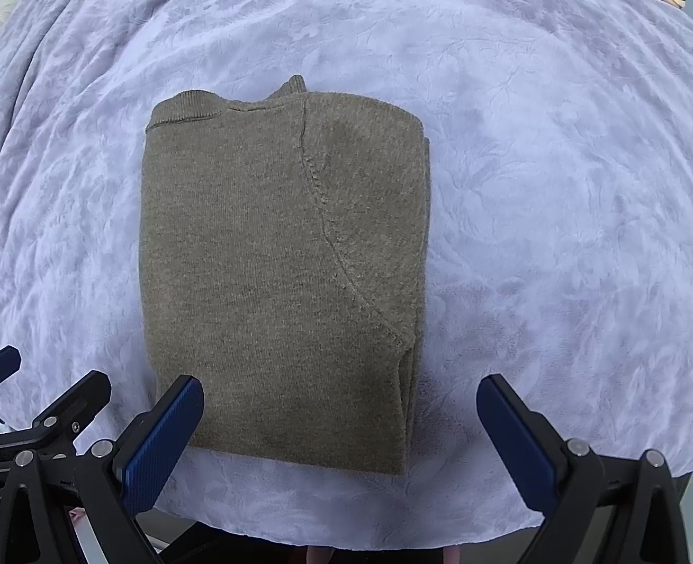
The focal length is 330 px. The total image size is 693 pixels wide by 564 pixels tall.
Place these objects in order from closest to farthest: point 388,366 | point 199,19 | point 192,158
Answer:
1. point 388,366
2. point 192,158
3. point 199,19

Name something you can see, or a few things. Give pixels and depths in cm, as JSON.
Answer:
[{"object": "bed", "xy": [559, 189], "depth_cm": 21.6}, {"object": "folded brown sweater", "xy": [284, 269], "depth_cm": 20.6}]

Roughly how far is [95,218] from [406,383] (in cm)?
35.3

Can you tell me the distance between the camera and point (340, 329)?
0.199m

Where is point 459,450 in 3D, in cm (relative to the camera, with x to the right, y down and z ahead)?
(8.4, 12.4, 20.8)

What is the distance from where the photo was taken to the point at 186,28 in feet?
0.893

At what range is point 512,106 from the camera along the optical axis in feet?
0.744

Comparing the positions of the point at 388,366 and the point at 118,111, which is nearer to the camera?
the point at 388,366

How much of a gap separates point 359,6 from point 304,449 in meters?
0.406

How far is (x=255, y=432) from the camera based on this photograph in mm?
202

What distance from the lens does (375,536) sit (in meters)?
0.216

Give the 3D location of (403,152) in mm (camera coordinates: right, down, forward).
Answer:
(37, -85, 201)

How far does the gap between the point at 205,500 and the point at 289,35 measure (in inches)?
18.21

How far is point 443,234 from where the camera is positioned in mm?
224

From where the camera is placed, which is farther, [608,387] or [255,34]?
[255,34]

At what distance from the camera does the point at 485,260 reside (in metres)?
0.218

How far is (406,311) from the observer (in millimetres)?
198

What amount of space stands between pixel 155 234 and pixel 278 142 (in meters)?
0.114
